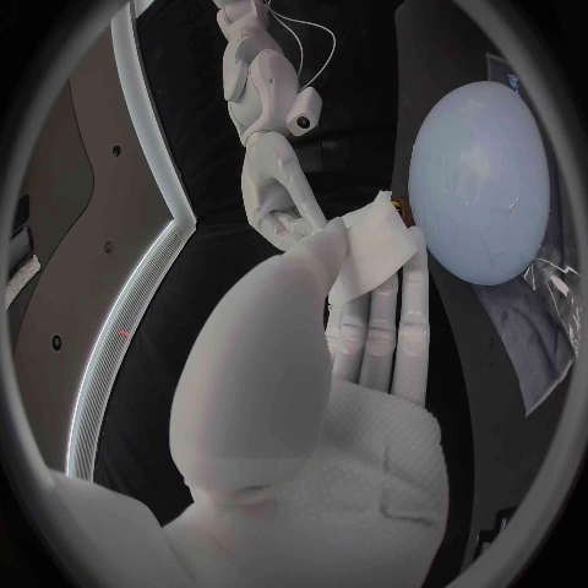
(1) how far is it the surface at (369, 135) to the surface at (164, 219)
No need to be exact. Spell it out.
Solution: one hundred fifty-six centimetres
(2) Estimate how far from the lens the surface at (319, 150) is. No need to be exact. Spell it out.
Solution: eighty-nine centimetres
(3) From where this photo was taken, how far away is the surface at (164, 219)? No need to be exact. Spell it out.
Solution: one hundred five centimetres
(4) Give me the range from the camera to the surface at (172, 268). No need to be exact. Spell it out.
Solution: one hundred eleven centimetres
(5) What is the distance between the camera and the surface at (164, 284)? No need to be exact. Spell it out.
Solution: one hundred three centimetres
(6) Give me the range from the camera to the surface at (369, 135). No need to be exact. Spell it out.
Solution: seventy-five centimetres
